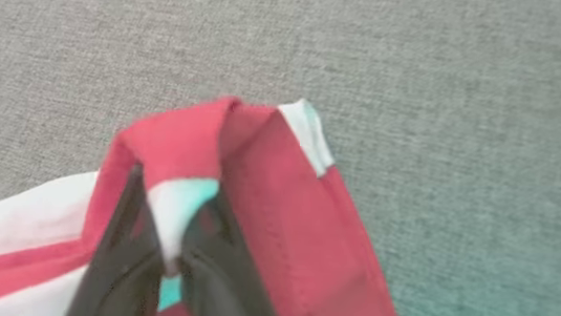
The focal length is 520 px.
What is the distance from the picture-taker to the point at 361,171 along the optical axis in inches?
4.90

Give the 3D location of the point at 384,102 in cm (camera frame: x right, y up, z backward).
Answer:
(2.4, 1.3, -13.0)

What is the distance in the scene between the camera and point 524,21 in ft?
0.435

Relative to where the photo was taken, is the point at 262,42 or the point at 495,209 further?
the point at 262,42

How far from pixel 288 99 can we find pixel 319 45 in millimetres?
17

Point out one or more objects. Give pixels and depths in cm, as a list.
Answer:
- grey woven sofa cushion [439, 25]: 13.5 cm

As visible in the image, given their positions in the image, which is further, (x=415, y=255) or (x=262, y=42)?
(x=262, y=42)

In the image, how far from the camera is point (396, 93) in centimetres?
13.0

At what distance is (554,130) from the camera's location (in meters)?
0.122

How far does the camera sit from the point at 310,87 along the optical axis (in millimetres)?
134

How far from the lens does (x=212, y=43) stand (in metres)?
0.144

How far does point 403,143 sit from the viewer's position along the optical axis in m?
0.125

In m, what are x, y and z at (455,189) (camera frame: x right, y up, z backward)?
(0.036, -0.006, -0.120)

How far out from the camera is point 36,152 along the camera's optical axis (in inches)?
5.53

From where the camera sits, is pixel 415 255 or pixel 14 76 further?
pixel 14 76

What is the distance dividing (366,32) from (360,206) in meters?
0.046

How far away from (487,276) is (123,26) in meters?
0.115
